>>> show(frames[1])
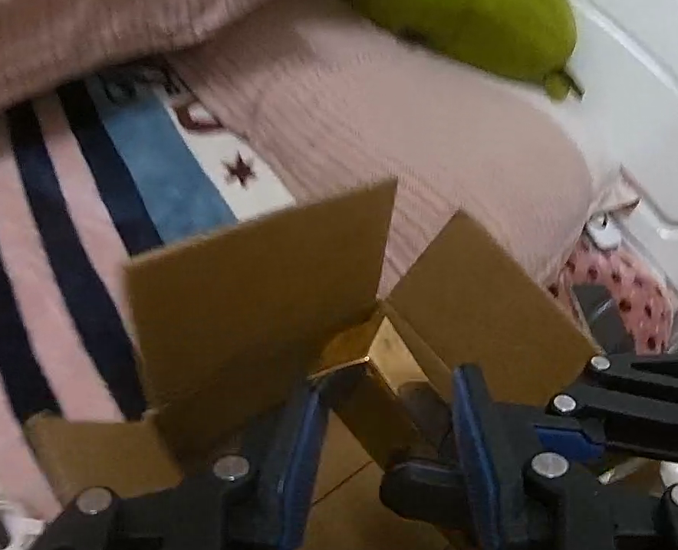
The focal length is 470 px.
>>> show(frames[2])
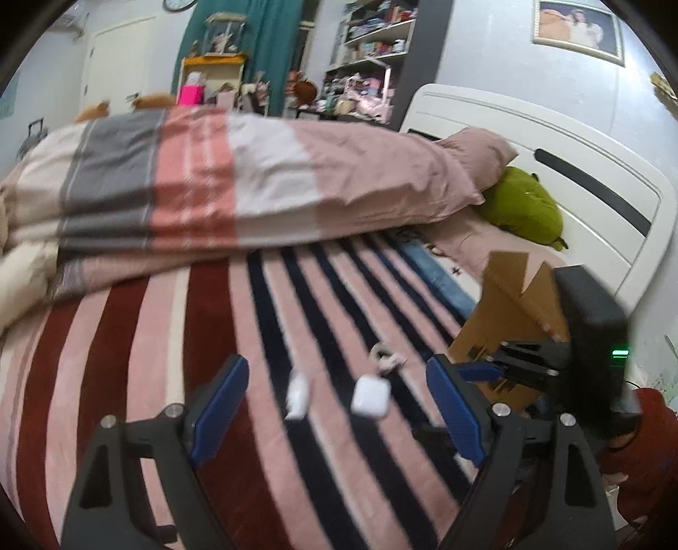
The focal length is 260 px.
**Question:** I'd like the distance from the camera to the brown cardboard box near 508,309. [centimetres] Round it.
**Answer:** 25 cm.

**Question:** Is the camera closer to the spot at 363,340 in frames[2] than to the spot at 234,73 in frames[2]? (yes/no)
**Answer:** Yes.

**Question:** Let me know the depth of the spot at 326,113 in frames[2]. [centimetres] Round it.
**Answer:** 141 cm.

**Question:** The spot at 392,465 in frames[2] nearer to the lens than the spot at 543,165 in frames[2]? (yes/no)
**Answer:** Yes.

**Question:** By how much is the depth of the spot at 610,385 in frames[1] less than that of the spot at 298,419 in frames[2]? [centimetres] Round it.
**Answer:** 12 cm.

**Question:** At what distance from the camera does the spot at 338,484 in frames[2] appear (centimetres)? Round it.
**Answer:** 20 cm.

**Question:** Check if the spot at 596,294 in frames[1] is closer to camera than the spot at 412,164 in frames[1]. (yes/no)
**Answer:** No.

